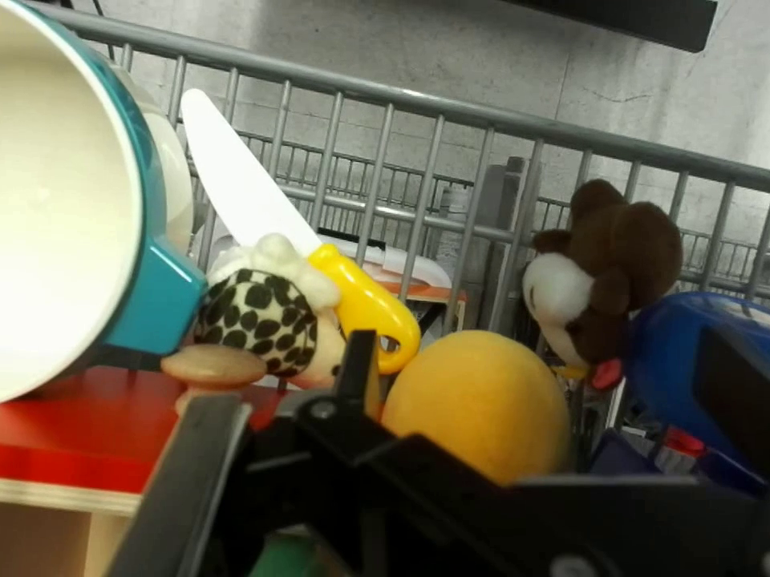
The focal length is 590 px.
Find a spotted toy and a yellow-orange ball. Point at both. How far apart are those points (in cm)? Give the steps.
Spotted toy: at (256, 320), depth ≈ 20.7 cm
Yellow-orange ball: at (476, 401), depth ≈ 19.5 cm
Gap in the image plane ≈ 8.1 cm
Depth gap = 20.7 − 19.5 = 1.2 cm
Total distance = √(gap in the image plane² + depth gap²) = √(8.1² + 1.2²) = 8.2 cm
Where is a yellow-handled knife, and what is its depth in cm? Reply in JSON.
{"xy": [364, 296], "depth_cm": 22.3}
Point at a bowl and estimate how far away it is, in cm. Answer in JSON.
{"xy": [20, 201], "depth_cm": 20.6}
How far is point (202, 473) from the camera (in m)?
0.10
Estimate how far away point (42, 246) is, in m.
0.21
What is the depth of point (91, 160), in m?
0.20
